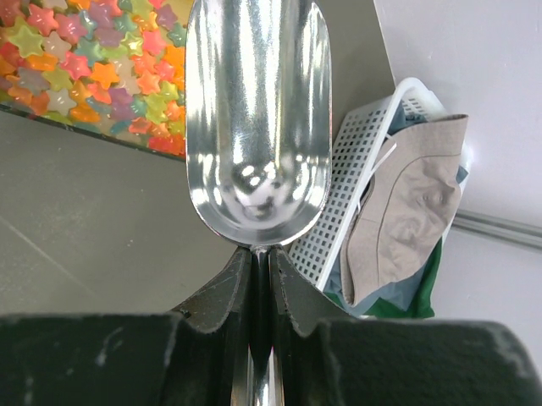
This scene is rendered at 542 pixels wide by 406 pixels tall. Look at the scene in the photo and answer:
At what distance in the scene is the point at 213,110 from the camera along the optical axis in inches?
4.35

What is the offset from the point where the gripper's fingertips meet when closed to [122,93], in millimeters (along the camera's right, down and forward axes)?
(-129, -120, 144)

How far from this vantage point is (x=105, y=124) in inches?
11.29

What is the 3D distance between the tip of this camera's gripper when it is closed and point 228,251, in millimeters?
276

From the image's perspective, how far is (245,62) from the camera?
0.346 feet

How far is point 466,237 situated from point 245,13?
0.648 m

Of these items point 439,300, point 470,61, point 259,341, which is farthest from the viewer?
point 439,300

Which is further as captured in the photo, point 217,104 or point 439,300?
point 439,300

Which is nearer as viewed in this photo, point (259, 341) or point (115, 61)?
point (259, 341)

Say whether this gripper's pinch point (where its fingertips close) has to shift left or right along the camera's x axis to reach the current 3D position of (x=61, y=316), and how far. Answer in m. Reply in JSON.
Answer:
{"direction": "left", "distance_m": 0.018}

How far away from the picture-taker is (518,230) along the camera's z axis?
1.838 feet

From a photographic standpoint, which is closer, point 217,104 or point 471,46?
point 217,104

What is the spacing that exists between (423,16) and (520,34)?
0.119 metres

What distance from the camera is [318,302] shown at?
84 mm

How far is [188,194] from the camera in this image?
367 mm

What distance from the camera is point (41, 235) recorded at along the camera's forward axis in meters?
0.291

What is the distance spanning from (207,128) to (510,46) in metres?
0.460

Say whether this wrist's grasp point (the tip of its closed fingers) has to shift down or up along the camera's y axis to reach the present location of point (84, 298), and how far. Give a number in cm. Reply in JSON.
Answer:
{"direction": "down", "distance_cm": 7.1}

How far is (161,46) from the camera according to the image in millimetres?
308

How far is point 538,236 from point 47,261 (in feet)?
2.247

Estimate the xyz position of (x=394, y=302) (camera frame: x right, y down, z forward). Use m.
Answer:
(0.191, 0.150, 0.513)

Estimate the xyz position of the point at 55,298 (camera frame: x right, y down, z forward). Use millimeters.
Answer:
(-203, 87, 309)

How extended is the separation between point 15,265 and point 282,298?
11.80 inches

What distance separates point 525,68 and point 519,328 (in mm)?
358

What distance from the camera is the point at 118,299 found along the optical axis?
1.133 ft

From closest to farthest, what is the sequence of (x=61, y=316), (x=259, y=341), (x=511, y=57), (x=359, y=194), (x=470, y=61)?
(x=61, y=316)
(x=259, y=341)
(x=359, y=194)
(x=511, y=57)
(x=470, y=61)

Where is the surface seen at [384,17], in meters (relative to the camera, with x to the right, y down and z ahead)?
(0.167, -0.279, 0.485)
